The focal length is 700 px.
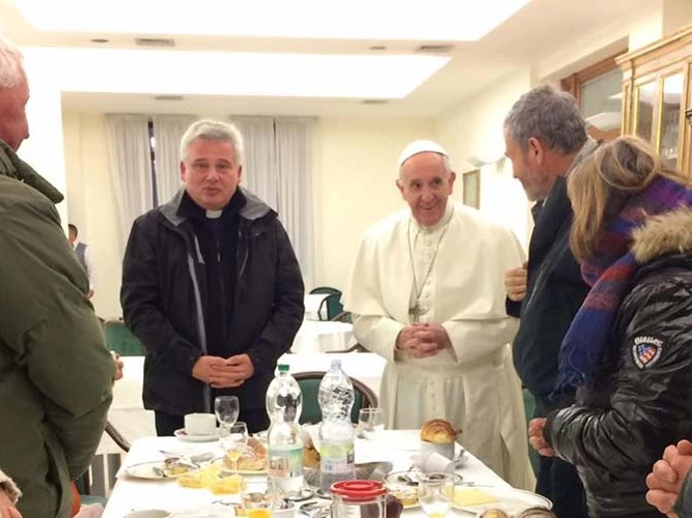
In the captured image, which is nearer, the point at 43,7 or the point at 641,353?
the point at 641,353

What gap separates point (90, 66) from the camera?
20.9ft

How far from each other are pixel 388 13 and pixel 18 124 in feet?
12.1

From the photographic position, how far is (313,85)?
23.7ft

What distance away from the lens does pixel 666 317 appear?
1370 millimetres

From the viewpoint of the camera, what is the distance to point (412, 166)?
2863mm

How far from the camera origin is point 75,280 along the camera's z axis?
58.8 inches

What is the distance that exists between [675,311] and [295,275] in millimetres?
1601

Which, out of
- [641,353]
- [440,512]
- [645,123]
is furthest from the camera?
[645,123]

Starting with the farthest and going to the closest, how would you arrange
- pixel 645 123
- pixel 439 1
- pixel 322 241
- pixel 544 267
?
pixel 322 241 → pixel 439 1 → pixel 645 123 → pixel 544 267

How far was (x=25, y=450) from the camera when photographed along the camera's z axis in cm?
148

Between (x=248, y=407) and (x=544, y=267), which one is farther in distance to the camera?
(x=248, y=407)

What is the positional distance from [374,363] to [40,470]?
2827 mm

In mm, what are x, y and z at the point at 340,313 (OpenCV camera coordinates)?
(-53, 565, 7240)

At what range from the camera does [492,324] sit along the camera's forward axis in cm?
276

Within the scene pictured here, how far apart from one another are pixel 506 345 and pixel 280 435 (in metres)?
1.36

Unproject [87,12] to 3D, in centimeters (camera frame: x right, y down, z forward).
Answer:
(-177, -168, 480)

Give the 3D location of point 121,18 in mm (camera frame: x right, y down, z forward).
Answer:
(-1541, -1660, 4830)

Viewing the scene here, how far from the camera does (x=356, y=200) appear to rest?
9116 millimetres

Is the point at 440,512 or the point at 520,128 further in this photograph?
the point at 520,128

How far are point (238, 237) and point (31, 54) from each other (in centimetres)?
414

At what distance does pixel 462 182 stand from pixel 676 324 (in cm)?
701

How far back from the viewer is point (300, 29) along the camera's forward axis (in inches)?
199
